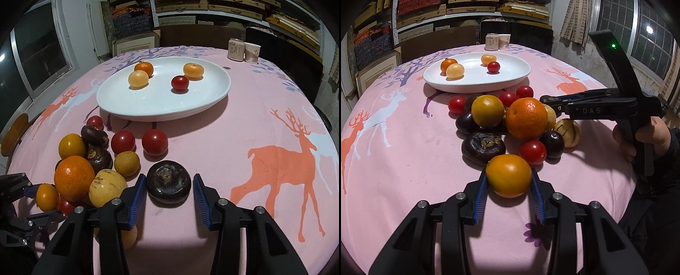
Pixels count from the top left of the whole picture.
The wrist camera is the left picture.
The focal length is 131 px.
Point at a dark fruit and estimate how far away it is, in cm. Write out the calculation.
Position in the image: (169, 184)
Edge pixels: (147, 182), (191, 182)
Span in the image = 191 − 147 = 44 px
Actual span ≈ 3.9 cm
Depth = focal length × actual span / span in the image = 131 × 3.9 / 44 = 11.6 cm
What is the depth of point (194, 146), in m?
0.156
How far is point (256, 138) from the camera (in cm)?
15.1
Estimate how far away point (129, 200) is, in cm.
8.2
